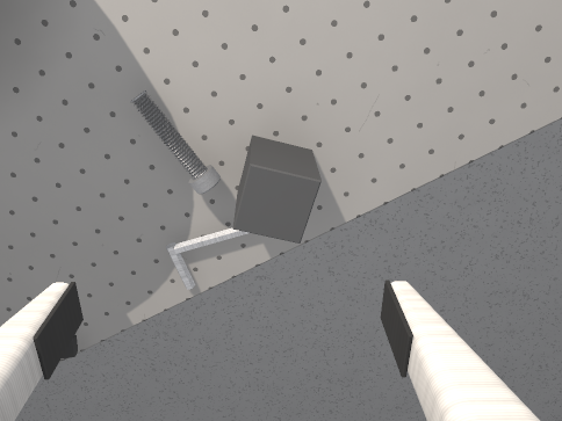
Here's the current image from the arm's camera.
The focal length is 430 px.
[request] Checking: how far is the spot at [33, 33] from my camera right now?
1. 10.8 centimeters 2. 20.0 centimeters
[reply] 2
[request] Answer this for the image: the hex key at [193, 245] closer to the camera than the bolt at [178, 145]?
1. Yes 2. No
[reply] 2
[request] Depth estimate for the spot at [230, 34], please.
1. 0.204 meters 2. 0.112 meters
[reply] 1
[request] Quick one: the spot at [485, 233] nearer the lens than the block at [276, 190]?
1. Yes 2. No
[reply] 2
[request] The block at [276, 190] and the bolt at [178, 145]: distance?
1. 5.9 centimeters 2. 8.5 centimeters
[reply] 1
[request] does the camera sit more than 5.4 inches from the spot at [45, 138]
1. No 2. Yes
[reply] 2
